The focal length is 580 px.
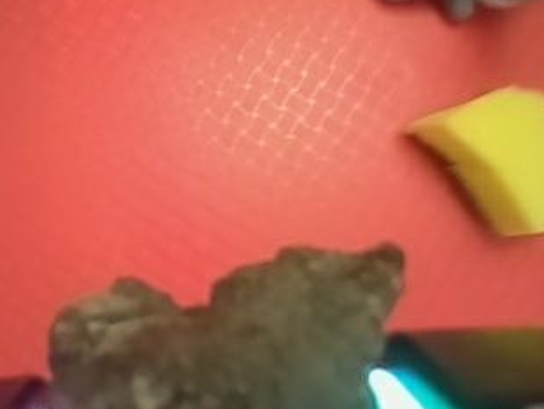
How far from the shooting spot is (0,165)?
0.690ft

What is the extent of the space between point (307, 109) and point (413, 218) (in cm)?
5.9

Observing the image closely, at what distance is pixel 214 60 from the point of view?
0.221 metres

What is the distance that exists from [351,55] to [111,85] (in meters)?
0.094

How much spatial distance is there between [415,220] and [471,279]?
33 millimetres

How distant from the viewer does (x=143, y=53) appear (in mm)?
217

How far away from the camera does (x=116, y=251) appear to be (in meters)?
0.216

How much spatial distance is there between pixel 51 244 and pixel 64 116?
0.049m

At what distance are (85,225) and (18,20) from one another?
83mm

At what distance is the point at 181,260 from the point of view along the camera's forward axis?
8.63 inches

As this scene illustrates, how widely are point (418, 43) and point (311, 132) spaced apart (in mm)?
56

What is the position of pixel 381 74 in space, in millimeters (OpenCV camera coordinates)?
(43, -51, 229)

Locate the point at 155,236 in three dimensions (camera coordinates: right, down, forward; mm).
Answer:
(-44, 12, 218)

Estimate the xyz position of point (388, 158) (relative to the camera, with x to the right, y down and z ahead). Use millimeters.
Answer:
(46, -18, 230)

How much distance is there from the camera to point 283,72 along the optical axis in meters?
0.224

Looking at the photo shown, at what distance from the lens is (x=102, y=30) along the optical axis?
0.215m

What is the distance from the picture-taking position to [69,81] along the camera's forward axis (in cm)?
21.4

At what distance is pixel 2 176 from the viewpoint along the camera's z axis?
21.0 cm
